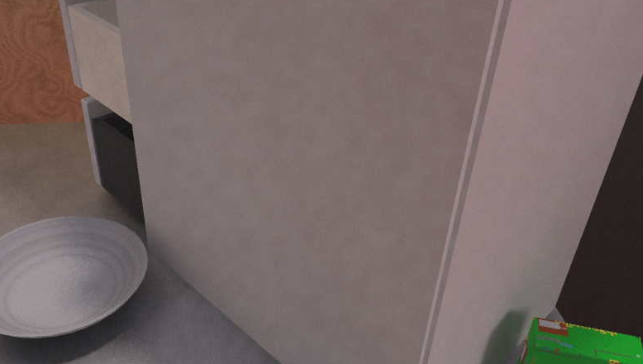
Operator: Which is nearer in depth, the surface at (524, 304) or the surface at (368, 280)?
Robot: surface at (368, 280)
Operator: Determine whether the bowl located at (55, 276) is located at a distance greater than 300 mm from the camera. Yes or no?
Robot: Yes.
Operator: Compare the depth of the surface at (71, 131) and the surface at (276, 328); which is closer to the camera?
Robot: surface at (276, 328)
